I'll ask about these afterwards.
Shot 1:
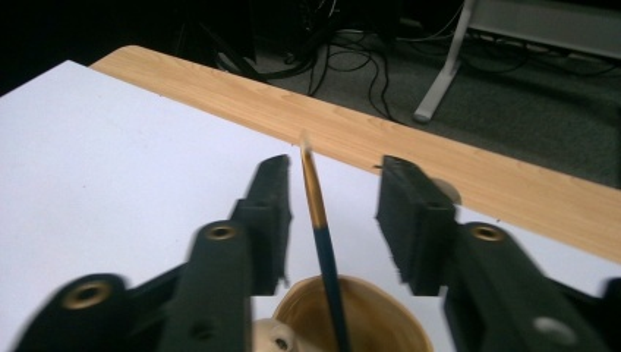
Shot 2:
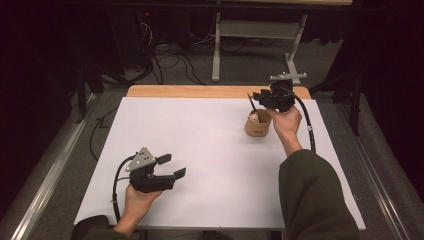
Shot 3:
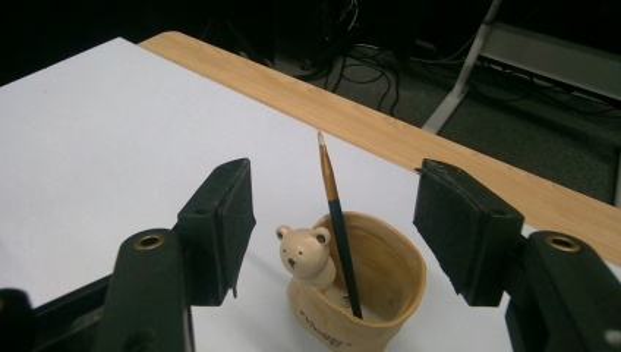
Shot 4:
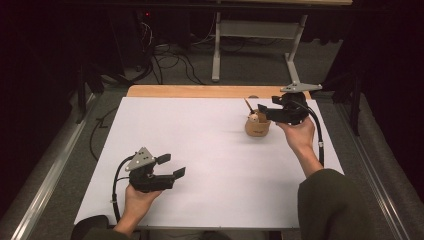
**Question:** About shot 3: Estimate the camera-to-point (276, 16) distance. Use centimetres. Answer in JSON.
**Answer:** {"estimate_cm": 149.5}

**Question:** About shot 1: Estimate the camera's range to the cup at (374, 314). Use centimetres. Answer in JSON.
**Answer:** {"estimate_cm": 16.6}

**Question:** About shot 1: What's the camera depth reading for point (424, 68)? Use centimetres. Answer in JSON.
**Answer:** {"estimate_cm": 159.1}

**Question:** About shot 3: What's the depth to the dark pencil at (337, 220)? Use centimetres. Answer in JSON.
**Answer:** {"estimate_cm": 20.1}

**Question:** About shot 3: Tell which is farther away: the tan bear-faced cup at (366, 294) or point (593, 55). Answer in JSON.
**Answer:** {"estimate": "point (593, 55)"}

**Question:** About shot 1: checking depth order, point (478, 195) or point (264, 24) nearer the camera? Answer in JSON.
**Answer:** {"estimate": "point (478, 195)"}

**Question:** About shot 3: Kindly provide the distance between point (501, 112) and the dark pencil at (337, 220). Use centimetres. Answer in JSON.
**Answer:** {"estimate_cm": 164.9}

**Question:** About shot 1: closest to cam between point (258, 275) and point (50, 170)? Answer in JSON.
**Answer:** {"estimate": "point (258, 275)"}

